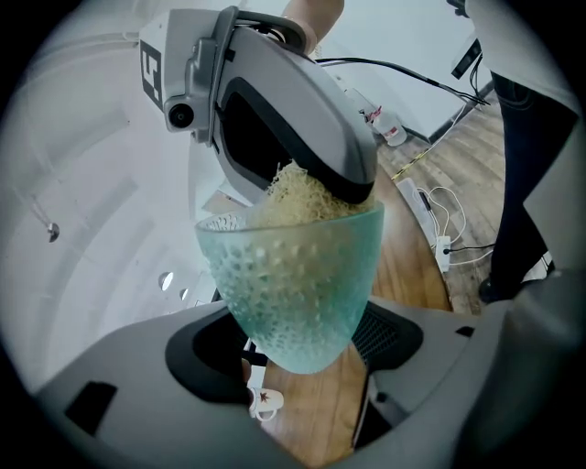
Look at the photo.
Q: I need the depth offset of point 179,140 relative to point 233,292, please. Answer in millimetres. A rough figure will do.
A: 1200 millimetres.
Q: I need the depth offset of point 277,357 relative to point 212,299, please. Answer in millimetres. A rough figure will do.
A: -445 millimetres.
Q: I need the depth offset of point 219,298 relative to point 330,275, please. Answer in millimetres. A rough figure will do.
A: 479 millimetres.
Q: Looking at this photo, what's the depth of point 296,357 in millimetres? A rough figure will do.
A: 61 millimetres.
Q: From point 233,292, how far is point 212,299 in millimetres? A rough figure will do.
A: 623 millimetres.
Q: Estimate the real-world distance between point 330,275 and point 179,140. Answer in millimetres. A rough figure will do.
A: 2233 millimetres.
